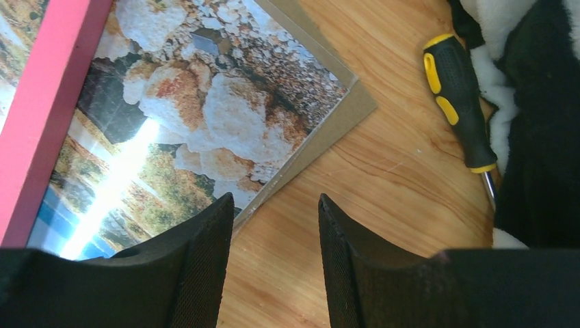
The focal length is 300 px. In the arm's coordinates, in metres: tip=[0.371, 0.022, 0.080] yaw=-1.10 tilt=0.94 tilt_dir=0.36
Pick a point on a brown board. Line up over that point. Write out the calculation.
Brown board: at (343, 113)
Where the gripper would land: (266, 195)
Offset right in the image ≈ 0.055 m
Offset up in the image ≈ 0.060 m
Image right, in the arm's axes = (cos(yaw), sin(yaw)) = (cos(-1.10), sin(-1.10)) = (0.454, -0.891)
Image up, in the arm's axes = (-sin(yaw), cos(yaw)) = (0.891, 0.454)
Move = offset right × image right + offset up × image up = 0.055 × (0.454, -0.891) + 0.060 × (0.891, 0.454) = (0.078, -0.022) m
Goal = tip + move = (0.371, 0.022) + (0.078, -0.022) = (0.449, 0.000) m
Distance to move = √(0.078² + (-0.022)²) = 0.081 m
Lined up before the move (within 0.02 m)? 0.081 ≥ 0.02, so no
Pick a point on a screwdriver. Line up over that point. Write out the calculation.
Screwdriver: at (459, 96)
Where the gripper would land: (266, 195)
Offset right in the image ≈ 0.133 m
Offset up in the image ≈ 0.070 m
Image right, in the arm's axes = (cos(yaw), sin(yaw)) = (cos(-1.10), sin(-1.10)) = (0.454, -0.891)
Image up, in the arm's axes = (-sin(yaw), cos(yaw)) = (0.891, 0.454)
Move = offset right × image right + offset up × image up = 0.133 × (0.454, -0.891) + 0.070 × (0.891, 0.454) = (0.123, -0.087) m
Goal = tip + move = (0.371, 0.022) + (0.123, -0.087) = (0.494, -0.065) m
Distance to move = √(0.123² + (-0.087)²) = 0.151 m
Lined up before the move (within 0.02 m)? 0.151 ≥ 0.02, so no
